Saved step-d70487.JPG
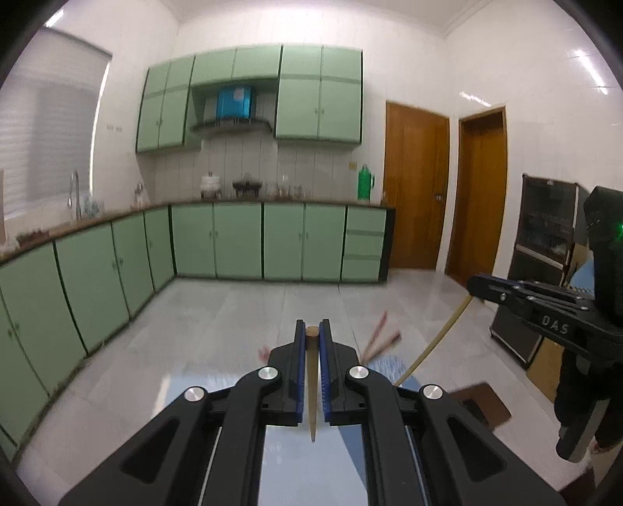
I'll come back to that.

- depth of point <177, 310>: 1.65 meters.
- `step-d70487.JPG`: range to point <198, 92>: 1.84 meters.
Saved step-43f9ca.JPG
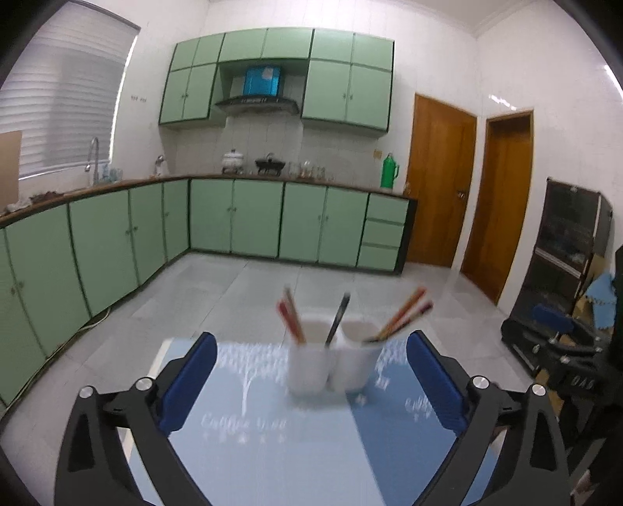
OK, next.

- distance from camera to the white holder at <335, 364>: 0.36 meters.
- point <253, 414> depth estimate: 0.32 meters.
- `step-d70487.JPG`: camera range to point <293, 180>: 2.49 meters.
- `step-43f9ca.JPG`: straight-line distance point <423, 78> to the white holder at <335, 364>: 3.09 meters.
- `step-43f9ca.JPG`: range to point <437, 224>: 2.59 meters.
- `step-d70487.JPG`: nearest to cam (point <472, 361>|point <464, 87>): Point <472, 361>.
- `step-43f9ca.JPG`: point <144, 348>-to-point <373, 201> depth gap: 1.03 meters.
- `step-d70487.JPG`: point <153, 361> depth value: 1.09 meters.
